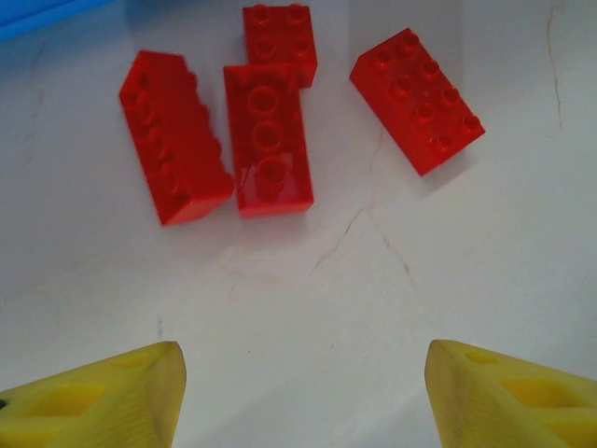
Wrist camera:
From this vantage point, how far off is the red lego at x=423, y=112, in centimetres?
16.6 centimetres or so.

